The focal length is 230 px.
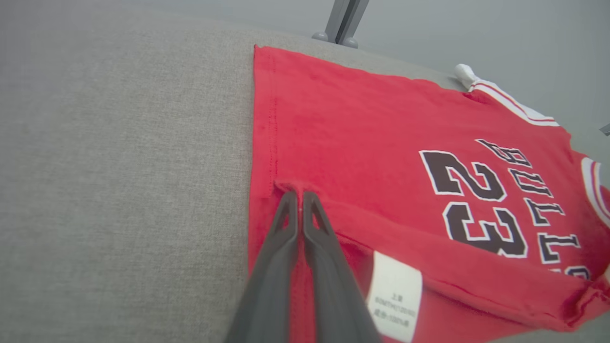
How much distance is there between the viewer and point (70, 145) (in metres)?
0.13

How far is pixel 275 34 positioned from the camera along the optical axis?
0.27 m

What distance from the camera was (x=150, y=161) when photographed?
0.14m

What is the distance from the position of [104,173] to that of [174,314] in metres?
0.09

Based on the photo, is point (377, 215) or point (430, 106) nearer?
point (377, 215)

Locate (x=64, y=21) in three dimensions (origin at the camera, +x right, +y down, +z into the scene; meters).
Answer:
(-0.213, -0.142, 0.188)

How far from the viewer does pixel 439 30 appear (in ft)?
1.73

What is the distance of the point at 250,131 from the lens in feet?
0.56

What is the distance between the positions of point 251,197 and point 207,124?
6.6 centimetres

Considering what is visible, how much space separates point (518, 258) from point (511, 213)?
0.04 m

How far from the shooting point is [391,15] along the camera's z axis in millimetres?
504

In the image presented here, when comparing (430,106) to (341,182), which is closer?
(341,182)

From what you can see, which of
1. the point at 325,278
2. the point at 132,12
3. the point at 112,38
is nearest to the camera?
the point at 325,278

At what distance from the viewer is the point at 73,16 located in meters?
0.20

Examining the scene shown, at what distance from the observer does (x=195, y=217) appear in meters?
0.13

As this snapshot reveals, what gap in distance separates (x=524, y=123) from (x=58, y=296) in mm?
440

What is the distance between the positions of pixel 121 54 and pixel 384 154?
0.750 feet

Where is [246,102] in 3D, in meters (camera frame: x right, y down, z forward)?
(-0.047, -0.063, 0.184)

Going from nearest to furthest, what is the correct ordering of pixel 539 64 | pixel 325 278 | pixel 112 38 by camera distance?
pixel 325 278 → pixel 112 38 → pixel 539 64

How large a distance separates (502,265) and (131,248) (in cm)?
22.5

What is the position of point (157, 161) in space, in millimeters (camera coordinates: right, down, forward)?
(-91, -12, 141)

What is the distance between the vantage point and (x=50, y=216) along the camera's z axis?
0.11 m

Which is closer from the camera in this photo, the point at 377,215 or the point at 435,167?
the point at 377,215
